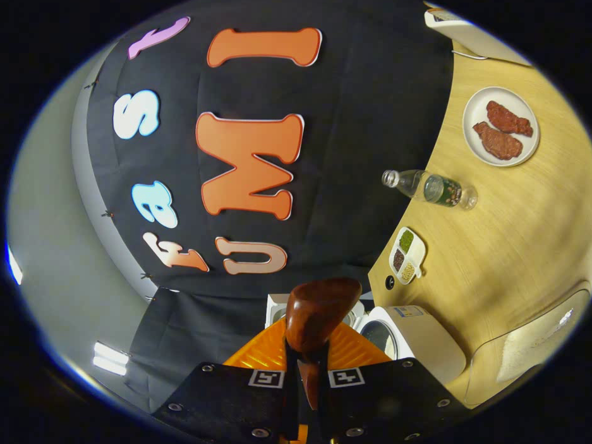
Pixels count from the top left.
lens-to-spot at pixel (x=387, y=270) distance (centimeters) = 71.2
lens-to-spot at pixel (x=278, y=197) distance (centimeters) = 61.8
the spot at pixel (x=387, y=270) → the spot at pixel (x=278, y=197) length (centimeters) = 51.9
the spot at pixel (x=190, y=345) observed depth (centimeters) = 84.4
